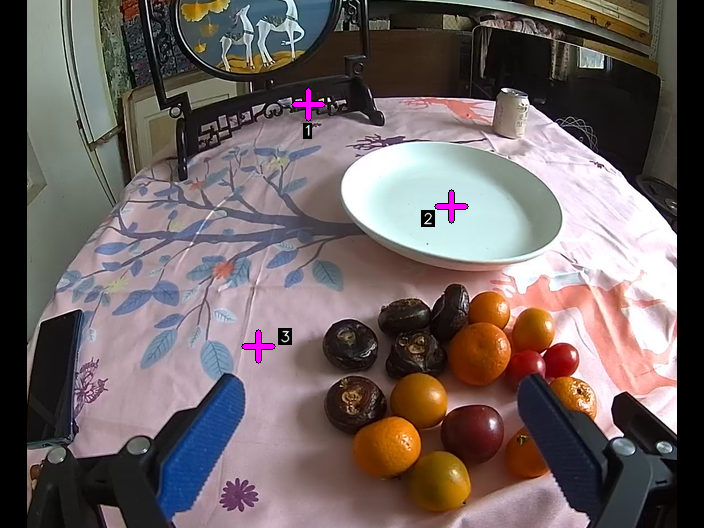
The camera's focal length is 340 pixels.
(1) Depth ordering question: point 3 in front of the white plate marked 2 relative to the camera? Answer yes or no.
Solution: Yes
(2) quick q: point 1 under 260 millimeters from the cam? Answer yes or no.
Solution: No
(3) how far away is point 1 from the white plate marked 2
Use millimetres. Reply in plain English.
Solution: Estimated: 401 millimeters.
